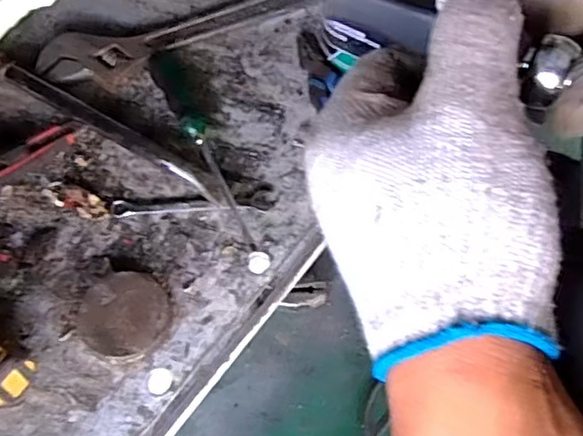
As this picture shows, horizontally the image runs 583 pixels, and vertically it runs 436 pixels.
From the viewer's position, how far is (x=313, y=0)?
2.460ft

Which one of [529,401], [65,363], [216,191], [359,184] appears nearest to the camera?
[529,401]

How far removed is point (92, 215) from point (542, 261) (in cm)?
51.4

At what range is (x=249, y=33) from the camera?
72.6 centimetres

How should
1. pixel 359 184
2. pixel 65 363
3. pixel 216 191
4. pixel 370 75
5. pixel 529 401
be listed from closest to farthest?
pixel 529 401, pixel 359 184, pixel 370 75, pixel 65 363, pixel 216 191

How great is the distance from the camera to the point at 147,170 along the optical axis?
0.646m

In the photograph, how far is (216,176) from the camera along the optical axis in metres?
0.629

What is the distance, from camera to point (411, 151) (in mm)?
189

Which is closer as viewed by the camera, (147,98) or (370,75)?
(370,75)

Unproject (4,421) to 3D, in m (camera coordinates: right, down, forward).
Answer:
(-0.253, 0.180, 0.535)

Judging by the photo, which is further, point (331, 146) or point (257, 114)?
point (257, 114)

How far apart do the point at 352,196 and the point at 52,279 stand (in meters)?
0.472

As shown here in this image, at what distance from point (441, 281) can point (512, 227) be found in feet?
0.087

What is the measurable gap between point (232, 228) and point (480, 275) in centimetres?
45.8

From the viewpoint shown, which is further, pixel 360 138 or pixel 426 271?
pixel 360 138

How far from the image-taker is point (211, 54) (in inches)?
27.98

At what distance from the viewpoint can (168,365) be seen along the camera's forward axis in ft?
1.835

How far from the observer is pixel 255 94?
69.0cm

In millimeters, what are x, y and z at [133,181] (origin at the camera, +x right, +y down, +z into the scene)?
(-166, -38, 639)

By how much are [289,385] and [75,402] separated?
0.574m

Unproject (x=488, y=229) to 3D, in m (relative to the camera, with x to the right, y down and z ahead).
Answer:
(0.057, 0.003, 0.177)

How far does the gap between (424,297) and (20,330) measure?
19.60 inches

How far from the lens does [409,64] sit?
239 millimetres
